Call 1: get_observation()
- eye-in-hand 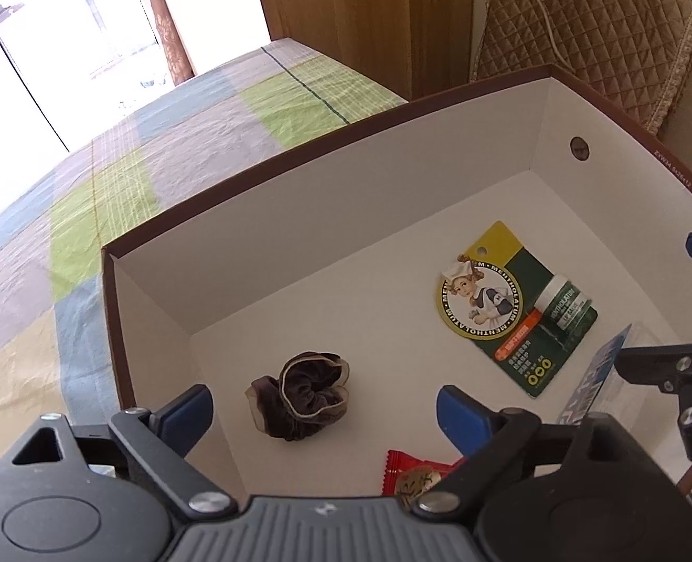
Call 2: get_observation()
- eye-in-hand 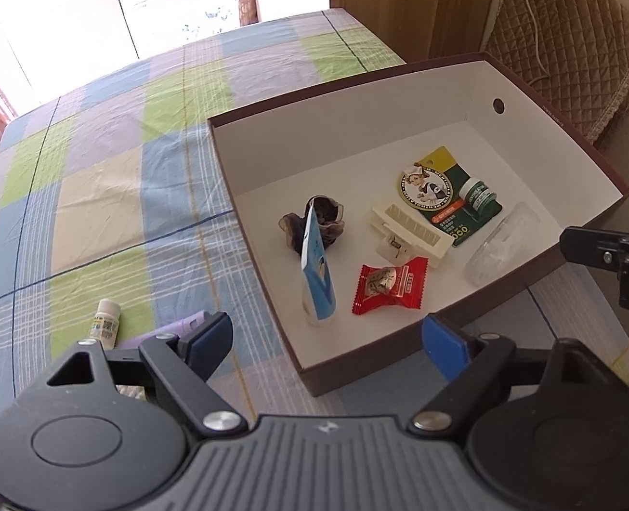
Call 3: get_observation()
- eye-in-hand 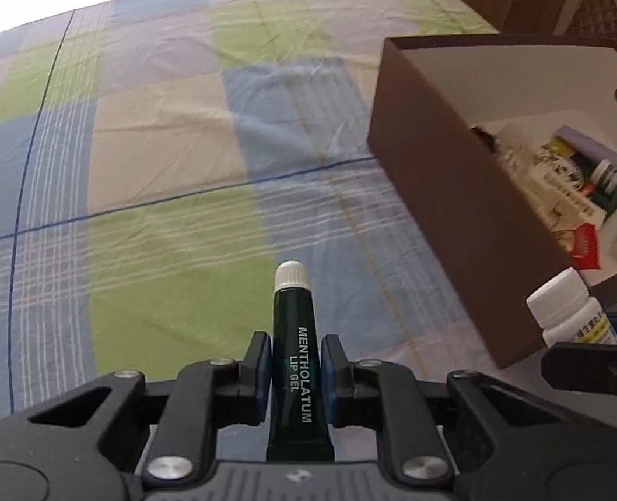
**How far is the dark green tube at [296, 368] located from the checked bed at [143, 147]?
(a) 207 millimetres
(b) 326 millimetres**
(b) 326 millimetres

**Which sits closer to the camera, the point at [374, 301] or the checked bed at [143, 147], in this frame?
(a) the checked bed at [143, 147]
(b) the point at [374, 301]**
(b) the point at [374, 301]

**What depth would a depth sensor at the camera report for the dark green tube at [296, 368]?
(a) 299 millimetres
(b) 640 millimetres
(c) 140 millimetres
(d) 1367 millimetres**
(c) 140 millimetres

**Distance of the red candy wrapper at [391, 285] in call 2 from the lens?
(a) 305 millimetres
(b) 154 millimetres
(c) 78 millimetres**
(a) 305 millimetres

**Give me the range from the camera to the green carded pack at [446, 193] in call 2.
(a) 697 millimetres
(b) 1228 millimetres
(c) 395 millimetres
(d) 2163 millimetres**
(c) 395 millimetres

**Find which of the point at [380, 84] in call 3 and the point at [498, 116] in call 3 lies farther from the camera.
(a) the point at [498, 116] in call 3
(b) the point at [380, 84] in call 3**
(a) the point at [498, 116] in call 3

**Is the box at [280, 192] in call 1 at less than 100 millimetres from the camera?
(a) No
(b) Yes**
(a) No

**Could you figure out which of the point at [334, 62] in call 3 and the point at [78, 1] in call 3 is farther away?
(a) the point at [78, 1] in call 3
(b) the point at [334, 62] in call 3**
(a) the point at [78, 1] in call 3

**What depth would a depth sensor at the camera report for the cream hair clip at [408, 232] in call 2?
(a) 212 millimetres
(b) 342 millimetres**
(b) 342 millimetres

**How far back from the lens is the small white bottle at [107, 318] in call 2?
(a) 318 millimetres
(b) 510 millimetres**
(a) 318 millimetres

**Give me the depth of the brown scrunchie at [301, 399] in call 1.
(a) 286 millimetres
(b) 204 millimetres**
(b) 204 millimetres

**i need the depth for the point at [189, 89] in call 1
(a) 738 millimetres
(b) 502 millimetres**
(b) 502 millimetres

